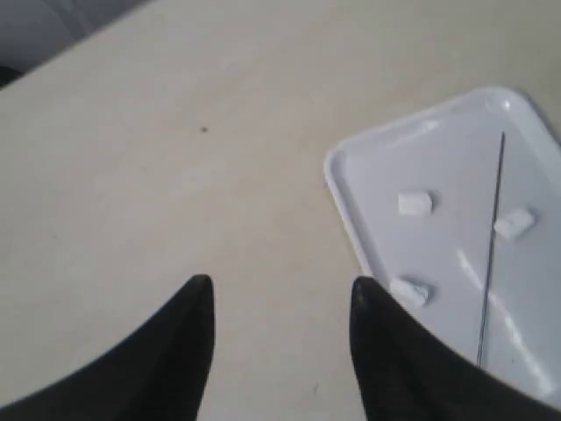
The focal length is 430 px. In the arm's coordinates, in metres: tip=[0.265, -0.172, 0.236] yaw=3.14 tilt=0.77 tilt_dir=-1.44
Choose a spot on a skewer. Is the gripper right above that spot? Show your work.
Skewer: at (493, 237)
Spot straight below the gripper: (319, 353)
Offset right in the image ≈ 0.149 m
Offset up in the image ≈ 0.091 m
Image right, in the arm's axes = (cos(yaw), sin(yaw)) = (cos(3.14), sin(3.14)) = (-1.000, 0.002)
Image up, in the arm's axes = (-sin(yaw), cos(yaw)) = (-0.002, -1.000)
Move = offset right × image right + offset up × image up = 0.149 × (-1.000, 0.002) + 0.091 × (-0.002, -1.000) = (-0.149, -0.091) m
Target = tip + move = (0.265, -0.172) + (-0.149, -0.091) = (0.116, -0.263) m
Length of the move = √((-0.149)² + (-0.091)²) = 0.175 m
Lined up (within 0.02 m)? 0.175 ≥ 0.02, so no
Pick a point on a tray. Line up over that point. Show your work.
Tray: at (337, 175)
Spot straight below the gripper: (319, 353)
Offset right in the image ≈ 0.023 m
Offset up in the image ≈ 0.159 m
Image right, in the arm's axes = (cos(yaw), sin(yaw)) = (cos(3.14), sin(3.14)) = (-1.000, 0.002)
Image up, in the arm's axes = (-sin(yaw), cos(yaw)) = (-0.002, -1.000)
Move = offset right × image right + offset up × image up = 0.023 × (-1.000, 0.002) + 0.159 × (-0.002, -1.000) = (-0.023, -0.159) m
Target = tip + move = (0.265, -0.172) + (-0.023, -0.159) = (0.242, -0.331) m
Length of the move = √((-0.023)² + (-0.159)²) = 0.161 m
Lined up already (within 0.02 m)? 0.161 ≥ 0.02, so no
